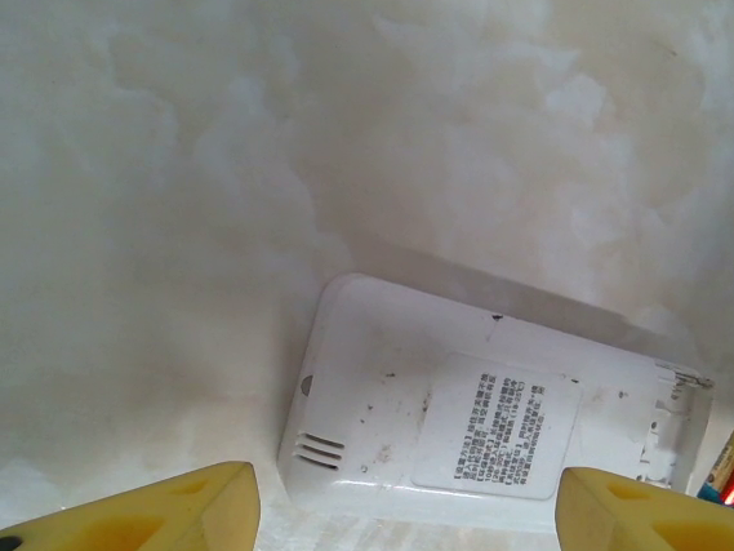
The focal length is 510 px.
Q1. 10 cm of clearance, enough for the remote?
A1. yes

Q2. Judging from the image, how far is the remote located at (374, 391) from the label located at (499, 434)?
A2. roughly 3.3 cm

